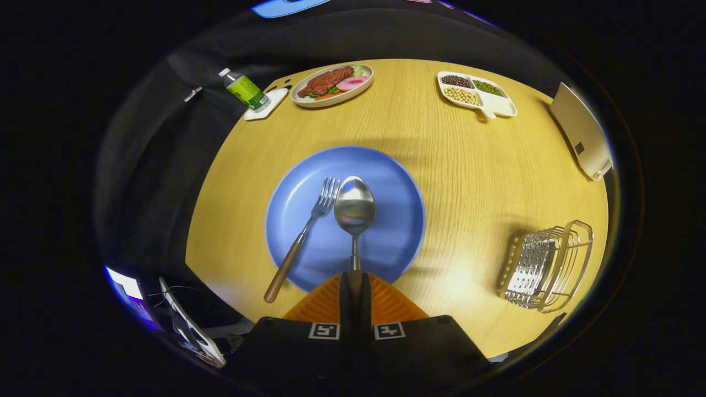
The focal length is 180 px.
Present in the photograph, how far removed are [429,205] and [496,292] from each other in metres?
0.162

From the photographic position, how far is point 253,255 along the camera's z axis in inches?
9.82

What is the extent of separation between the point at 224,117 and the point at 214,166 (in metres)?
0.502

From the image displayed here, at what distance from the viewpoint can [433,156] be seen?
0.225 meters

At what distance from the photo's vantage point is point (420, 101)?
266 millimetres

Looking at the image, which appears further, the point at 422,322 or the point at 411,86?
the point at 411,86

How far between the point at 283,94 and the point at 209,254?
0.518 m

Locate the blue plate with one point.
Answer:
(396, 182)

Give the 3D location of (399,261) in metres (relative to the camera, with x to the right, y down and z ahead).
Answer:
(0.045, 0.070, 0.185)

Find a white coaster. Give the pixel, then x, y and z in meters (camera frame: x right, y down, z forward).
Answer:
(273,103), at (-0.234, -0.326, 0.386)

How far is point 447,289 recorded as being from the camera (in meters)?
0.170

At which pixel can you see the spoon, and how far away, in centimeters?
(354, 208), 17.4 centimeters

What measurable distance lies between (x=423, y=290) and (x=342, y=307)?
5.16 inches

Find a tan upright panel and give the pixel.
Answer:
[582,130]

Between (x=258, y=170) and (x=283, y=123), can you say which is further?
(x=283, y=123)

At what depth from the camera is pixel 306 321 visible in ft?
0.238

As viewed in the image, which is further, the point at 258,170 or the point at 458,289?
the point at 258,170

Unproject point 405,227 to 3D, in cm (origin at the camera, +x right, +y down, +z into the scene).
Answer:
(5.4, 2.8, 19.8)

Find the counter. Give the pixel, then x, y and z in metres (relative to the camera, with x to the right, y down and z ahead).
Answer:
[441, 154], at (0.116, -0.083, 0.223)

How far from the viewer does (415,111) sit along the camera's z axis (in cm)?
25.9

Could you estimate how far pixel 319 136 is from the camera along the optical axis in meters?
0.290

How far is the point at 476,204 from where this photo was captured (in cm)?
19.0
